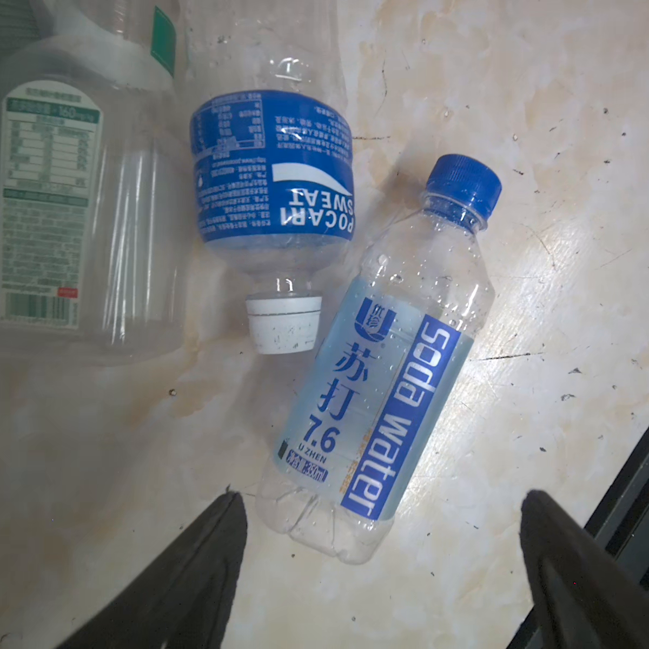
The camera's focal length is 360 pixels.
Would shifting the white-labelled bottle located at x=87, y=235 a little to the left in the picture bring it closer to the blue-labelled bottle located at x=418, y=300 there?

no

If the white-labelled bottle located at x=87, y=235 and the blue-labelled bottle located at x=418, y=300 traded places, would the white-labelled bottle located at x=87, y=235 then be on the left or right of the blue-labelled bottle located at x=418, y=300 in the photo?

right

